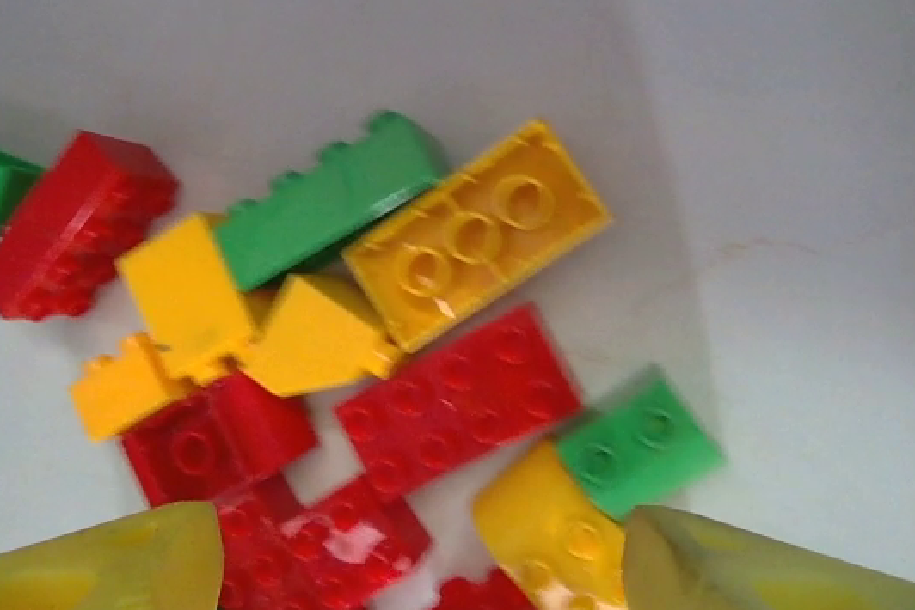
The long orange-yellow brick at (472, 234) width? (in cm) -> roughly 3.3 cm
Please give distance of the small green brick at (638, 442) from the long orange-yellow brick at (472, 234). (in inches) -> roughly 2.6 in
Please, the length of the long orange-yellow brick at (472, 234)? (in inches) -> roughly 2.5 in
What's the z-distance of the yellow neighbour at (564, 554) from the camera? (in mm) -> roughly 176 mm
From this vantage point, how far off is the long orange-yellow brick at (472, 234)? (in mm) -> roughly 178 mm
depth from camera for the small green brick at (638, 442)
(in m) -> roughly 0.158 m
